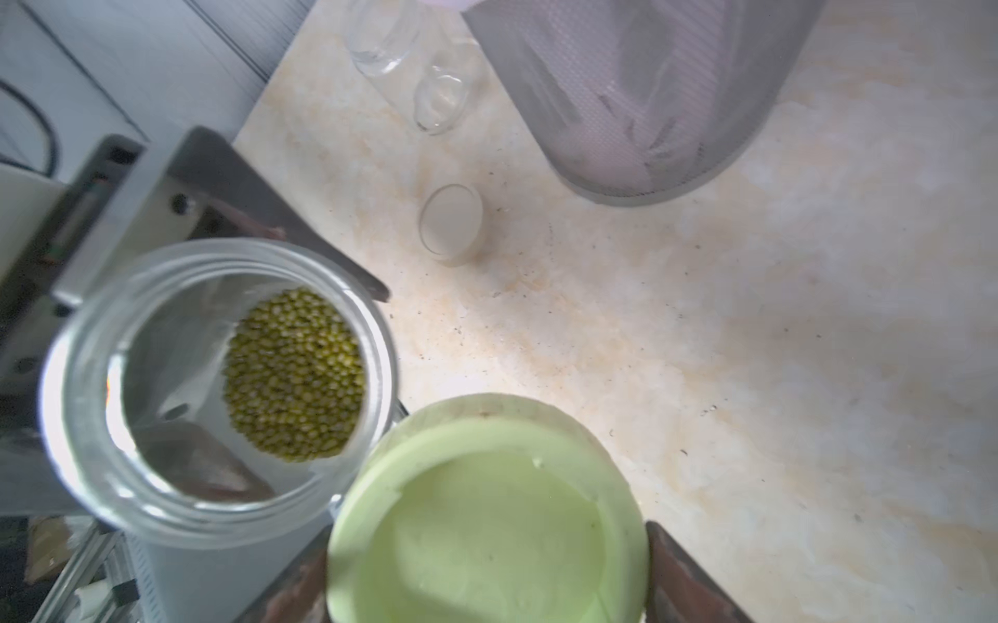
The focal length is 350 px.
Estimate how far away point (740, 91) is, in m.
0.194
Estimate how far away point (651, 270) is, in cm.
28.3
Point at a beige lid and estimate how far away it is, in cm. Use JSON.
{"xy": [451, 224], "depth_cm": 35.0}
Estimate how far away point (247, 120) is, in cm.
55.5
